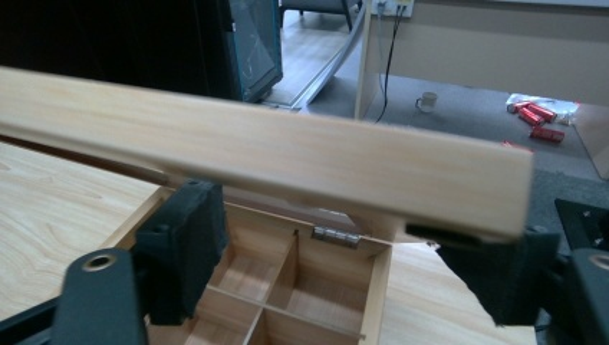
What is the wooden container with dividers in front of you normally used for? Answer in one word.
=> Storage
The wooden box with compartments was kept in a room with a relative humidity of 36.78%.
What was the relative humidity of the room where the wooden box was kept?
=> The relative humidity of the room was 36.78%.
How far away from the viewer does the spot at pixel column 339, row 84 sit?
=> around 87.6 in
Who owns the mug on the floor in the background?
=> Can't tell from the photo.
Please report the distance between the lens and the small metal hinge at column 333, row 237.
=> around 10.0 in
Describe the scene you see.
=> Your two dark gripper fingers are over a light wooden surface, near a wooden box with several compartments and a raised lid. Behind it is a grey floor with a mug and some red cans near clear plastic. A dark cabinet-like object and part of a chair are visible at the upper left.
